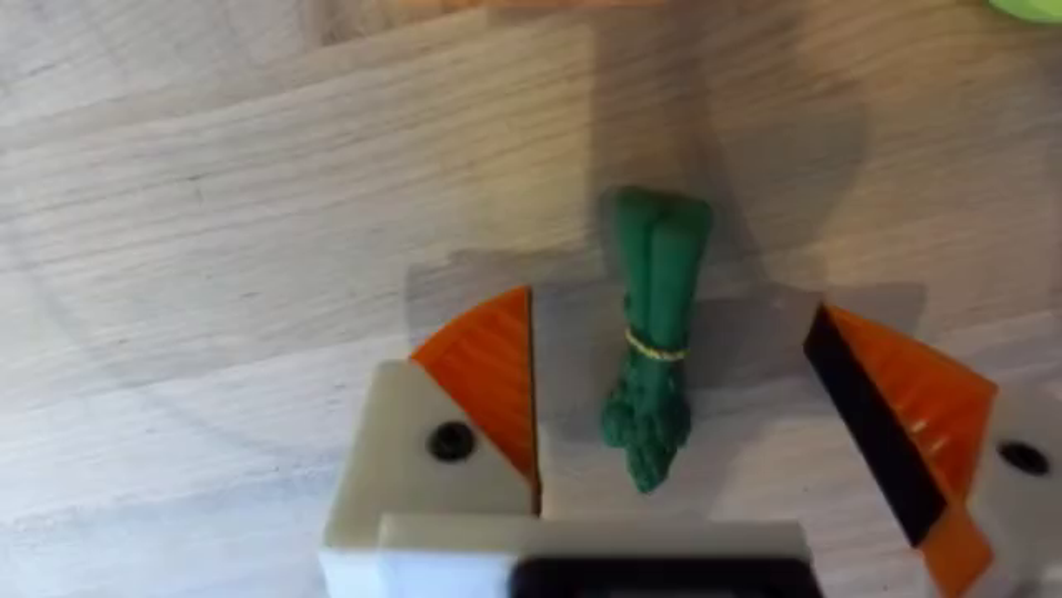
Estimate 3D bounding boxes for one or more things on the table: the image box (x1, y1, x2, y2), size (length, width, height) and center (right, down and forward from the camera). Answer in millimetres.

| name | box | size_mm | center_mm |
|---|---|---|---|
| bright green object | [602, 188, 712, 493] | [95, 28, 30] | [39, 13, 197] |

